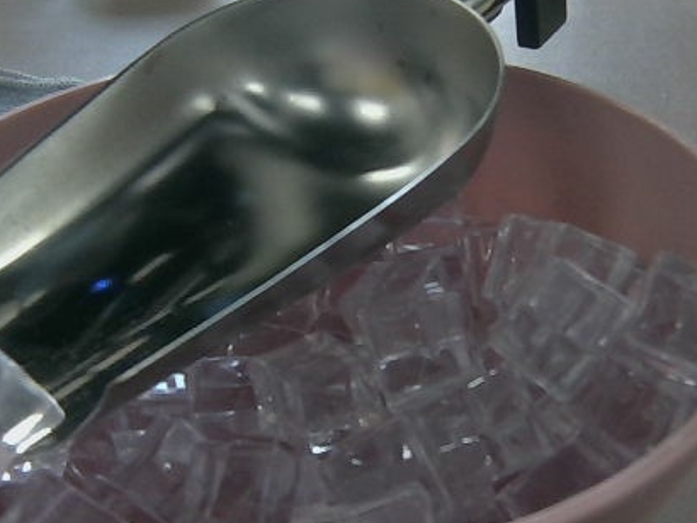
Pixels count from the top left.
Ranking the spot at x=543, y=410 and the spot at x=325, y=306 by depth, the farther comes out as the spot at x=325, y=306.
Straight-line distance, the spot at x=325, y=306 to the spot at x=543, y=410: 7.2 centimeters.
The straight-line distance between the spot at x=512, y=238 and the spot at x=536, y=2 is 7.8 centimeters.
